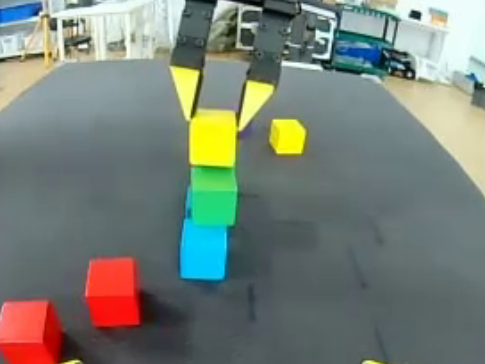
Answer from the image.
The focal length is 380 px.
Would the red cube at 111,279 mostly fit inside a crop of the image's right half? Answer in JSON.
Answer: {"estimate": "no"}
If the gripper drifted off the green cube at 211,184 and ended up over the red cube at 111,279, which way did it drift, left or right? Answer in JSON.
Answer: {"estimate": "left"}
